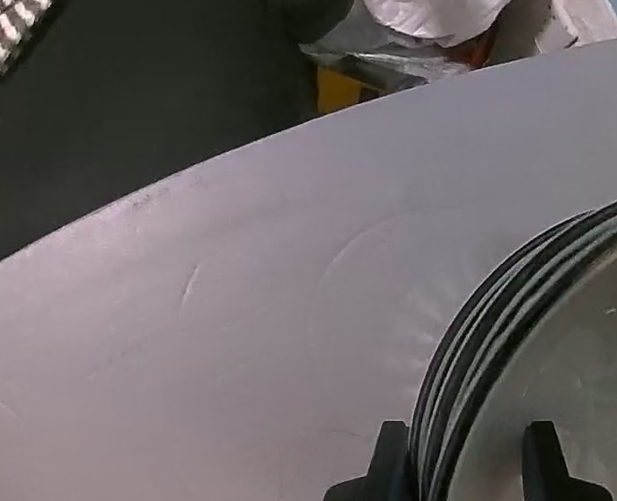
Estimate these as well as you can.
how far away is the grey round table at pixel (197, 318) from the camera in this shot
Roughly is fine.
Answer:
Roughly 0.16 m from the viewpoint.
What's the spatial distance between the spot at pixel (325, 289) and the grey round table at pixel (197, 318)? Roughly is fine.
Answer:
That's roughly 0.04 m.
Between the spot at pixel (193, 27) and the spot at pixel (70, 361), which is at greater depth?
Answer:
The spot at pixel (193, 27) is more distant.
